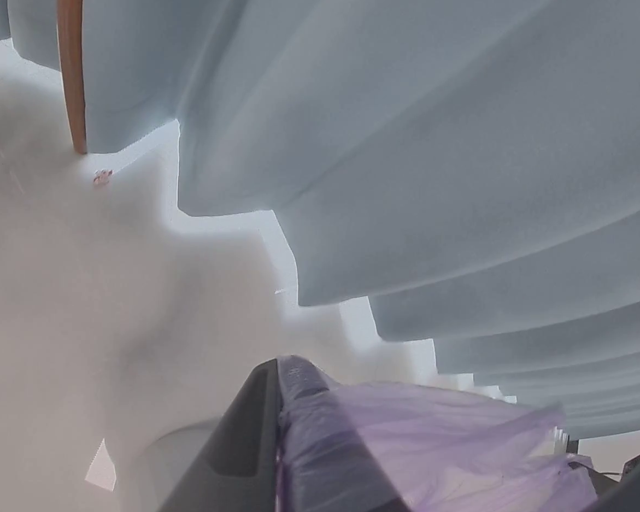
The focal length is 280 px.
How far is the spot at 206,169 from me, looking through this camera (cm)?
Estimated at 25.8 centimetres.
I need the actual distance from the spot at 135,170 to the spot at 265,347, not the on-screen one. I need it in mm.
That's roughly 313 millimetres.
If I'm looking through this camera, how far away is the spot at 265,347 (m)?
Roughly 0.397 metres.
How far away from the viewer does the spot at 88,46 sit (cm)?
It's roughly 14.7 centimetres from the lens.
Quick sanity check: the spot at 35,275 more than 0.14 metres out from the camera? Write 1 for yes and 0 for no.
1
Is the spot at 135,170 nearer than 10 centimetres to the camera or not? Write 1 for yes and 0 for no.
0
